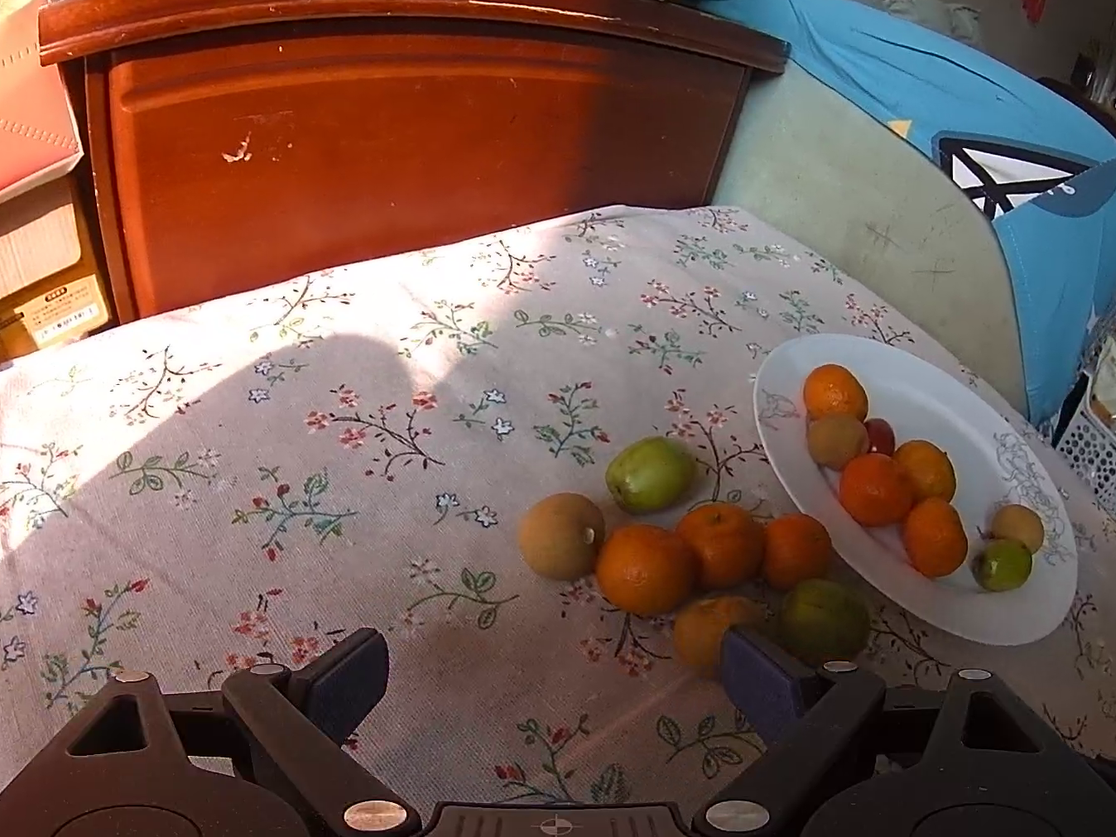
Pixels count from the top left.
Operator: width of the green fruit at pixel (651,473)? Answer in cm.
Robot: The real width of the green fruit at pixel (651,473) is roughly 3.3cm.
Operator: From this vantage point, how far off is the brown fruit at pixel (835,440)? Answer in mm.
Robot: The brown fruit at pixel (835,440) sits 248mm from the camera.
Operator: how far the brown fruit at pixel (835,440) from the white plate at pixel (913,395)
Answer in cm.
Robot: In the real scene, the brown fruit at pixel (835,440) and the white plate at pixel (913,395) are separated by 11.9cm, point to point.
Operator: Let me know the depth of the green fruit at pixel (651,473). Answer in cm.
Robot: From the lens, the green fruit at pixel (651,473) is about 21.9cm away.
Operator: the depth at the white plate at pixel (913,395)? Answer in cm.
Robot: The white plate at pixel (913,395) is at a depth of 31.8cm.
